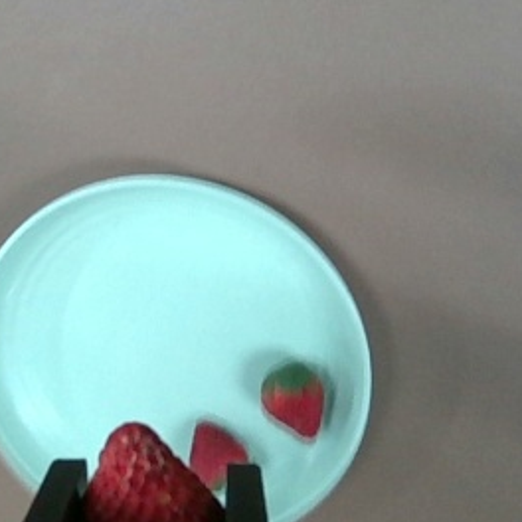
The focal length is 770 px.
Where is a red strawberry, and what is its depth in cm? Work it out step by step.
Pixel: (295, 396)
Opposite edges: (267, 375), (322, 413)
Apparent size = sqrt((322 - 267)^2 + (413 - 375)^2) = 67 px
Actual size: about 3.2 cm
Distance from the camera = focal length * actual size / apparent size = 770 * 3.2 / 67 = 36.8 cm
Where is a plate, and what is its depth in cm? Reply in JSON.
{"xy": [145, 301], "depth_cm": 38.5}
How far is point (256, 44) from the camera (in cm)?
34.2
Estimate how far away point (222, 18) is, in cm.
34.1
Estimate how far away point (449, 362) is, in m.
0.375
